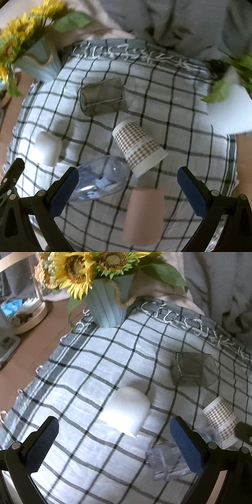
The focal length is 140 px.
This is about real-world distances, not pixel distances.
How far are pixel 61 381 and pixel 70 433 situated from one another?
0.378 ft

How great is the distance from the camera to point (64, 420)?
0.234 m

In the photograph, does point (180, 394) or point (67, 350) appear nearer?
point (180, 394)

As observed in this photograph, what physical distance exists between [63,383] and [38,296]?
452 mm

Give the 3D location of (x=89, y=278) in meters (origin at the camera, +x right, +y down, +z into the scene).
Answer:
(-0.050, -0.145, 0.153)

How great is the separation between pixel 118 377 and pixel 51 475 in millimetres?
248

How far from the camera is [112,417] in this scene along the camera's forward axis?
7.22 inches

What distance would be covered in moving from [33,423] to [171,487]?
30.5 cm

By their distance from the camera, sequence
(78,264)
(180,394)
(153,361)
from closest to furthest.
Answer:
(78,264)
(180,394)
(153,361)

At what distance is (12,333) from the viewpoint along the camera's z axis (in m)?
0.350

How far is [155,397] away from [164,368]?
75mm

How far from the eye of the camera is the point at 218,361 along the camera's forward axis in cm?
31.9

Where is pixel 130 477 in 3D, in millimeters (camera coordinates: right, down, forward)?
(11, 174, 190)

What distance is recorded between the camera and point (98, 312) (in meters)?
0.306

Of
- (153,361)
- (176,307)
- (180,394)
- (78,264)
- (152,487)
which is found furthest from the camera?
(176,307)

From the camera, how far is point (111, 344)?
1.078 ft

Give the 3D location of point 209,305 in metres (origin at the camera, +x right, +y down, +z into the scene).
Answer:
(0.266, -0.226, 0.319)

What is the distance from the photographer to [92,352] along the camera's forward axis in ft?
1.032

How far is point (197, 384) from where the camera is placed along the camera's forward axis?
28.1 centimetres

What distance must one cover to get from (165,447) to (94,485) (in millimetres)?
142

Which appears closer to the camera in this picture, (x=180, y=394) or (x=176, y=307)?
(x=180, y=394)

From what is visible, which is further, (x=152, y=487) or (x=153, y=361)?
(x=153, y=361)

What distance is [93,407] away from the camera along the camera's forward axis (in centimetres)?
25.0
